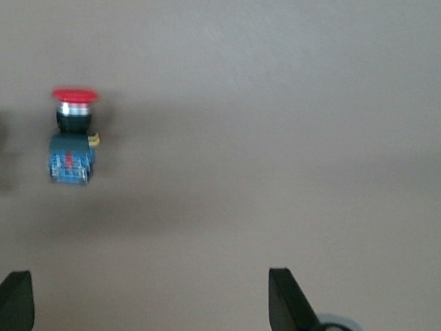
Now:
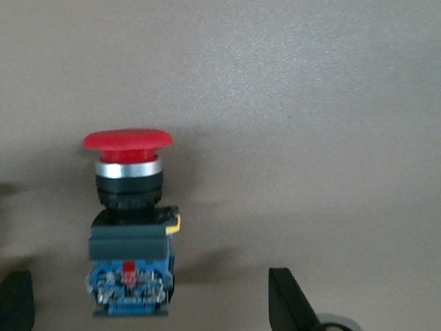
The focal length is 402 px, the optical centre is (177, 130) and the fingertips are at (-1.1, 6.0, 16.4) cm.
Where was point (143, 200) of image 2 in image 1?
[79, 126]
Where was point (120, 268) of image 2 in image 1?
[64, 159]
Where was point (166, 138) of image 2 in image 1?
[95, 96]
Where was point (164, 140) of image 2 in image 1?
[94, 97]
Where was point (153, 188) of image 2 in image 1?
[85, 121]
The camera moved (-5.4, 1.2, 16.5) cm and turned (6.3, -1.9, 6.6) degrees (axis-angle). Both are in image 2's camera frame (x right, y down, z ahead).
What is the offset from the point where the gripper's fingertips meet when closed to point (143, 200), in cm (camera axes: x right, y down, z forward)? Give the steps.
Same point in image 1: (79, 126)
Lens distortion: small
Without the rotation = (79, 126) rotated by (-6.3, 1.9, -6.6) degrees = (95, 181)
Shift in x = 95 - 143 = -48 px
Pixels from centre = 95 - 177 = -82 px
Depth = (focal length * move right - pixels from centre * move ahead) / shift = (402 * (-5.4) - (-82) * 16.5) / (-48) = (-2170.8 - (-1353)) / (-48) = -817.8 / (-48) = 17.0 cm
Right of the camera = (x - centre x) * depth / focal length = (143 - 177) * 17.0 / 402 = -1.4 cm
Down from the camera = (y - centre y) * depth / focal length = (200 - 130) * 17.0 / 402 = 3.0 cm
From the fingertips = (right, down, depth) - fingertips = (-1.4, 3.0, 17.0) - (-1.1, 6.0, 16.4) = (-0.3, -3.0, 0.6) cm
If I closed now, would that point be between the fingertips? no
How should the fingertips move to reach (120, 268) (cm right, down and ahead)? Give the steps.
Same point in image 1: (64, 159)
Lens distortion: small
Without the rotation = (64, 159) rotated by (-6.3, 1.9, -6.6) degrees = (83, 216)
Shift in y = 216 - 268 = -52 px
Pixels from centre = 216 - 130 = 86 px
Depth = (focal length * move down - pixels from centre * move ahead) / shift = (402 * 1.2 - 86 * 16.5) / (-52) = (482.4 - 1419) / (-52) = -936.6 / (-52) = 18.0 cm
Right of the camera = (x - centre x) * depth / focal length = (120 - 177) * 18.0 / 402 = -2.6 cm
Down from the camera = (y - centre y) * depth / focal length = (268 - 130) * 18.0 / 402 = 6.2 cm
From the fingertips = (right, down, depth) - fingertips = (-2.6, 6.2, 18.0) - (-1.1, 6.0, 16.4) = (-1.5, 0.2, 1.6) cm
If I closed now, would that point be between the fingertips? no
